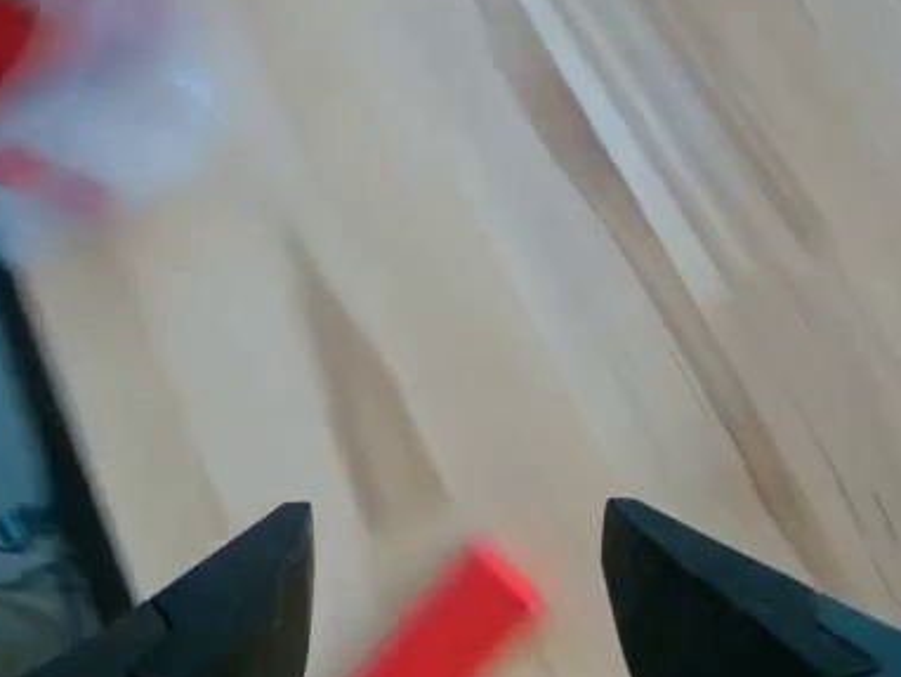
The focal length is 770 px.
how far from the red bar block located at (477,612) are the gripper tips right now
[millimetres] Roughly is fine. Tell me briefly.
Around 127 millimeters to the red bar block located at (477,612).
